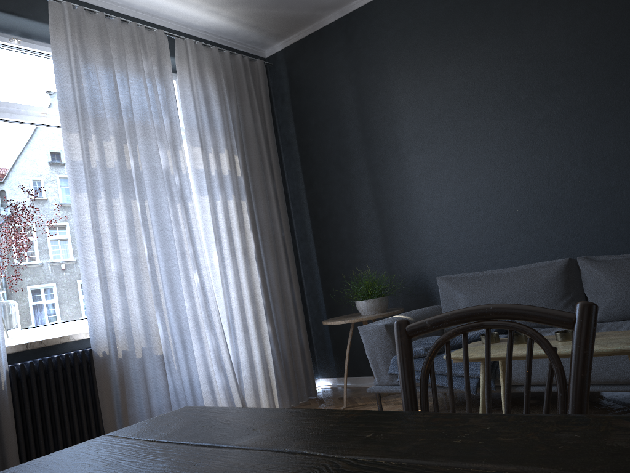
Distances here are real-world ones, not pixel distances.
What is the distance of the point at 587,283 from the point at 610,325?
0.29 meters

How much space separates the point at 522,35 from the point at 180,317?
2.83 m

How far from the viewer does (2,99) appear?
326 cm

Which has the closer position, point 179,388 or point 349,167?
point 179,388

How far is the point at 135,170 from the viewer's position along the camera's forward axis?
3384 millimetres

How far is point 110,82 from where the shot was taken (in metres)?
3.37

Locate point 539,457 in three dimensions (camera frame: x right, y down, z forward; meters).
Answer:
(0.19, 0.18, 0.45)

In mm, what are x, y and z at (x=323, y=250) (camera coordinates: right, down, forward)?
(75, 48, 4601)

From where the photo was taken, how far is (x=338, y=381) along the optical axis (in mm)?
4571

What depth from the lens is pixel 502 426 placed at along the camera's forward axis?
55cm

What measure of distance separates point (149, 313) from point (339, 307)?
1736 millimetres

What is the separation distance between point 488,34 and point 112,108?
248 centimetres

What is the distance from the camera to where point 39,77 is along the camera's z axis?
3463 millimetres

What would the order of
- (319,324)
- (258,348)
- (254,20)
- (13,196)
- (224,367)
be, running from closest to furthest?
(13,196) < (224,367) < (258,348) < (254,20) < (319,324)

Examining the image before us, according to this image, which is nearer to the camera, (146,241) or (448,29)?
(146,241)

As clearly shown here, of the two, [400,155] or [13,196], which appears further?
[400,155]

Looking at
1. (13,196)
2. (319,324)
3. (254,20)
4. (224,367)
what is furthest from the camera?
(319,324)

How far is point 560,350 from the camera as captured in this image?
5.91ft

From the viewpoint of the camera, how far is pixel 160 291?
336 centimetres

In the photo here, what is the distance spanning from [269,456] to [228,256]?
3325 millimetres

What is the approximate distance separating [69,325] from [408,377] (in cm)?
293

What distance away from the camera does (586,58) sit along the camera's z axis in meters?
3.28

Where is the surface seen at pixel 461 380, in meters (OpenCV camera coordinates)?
(0.75, 0.69, 2.80)
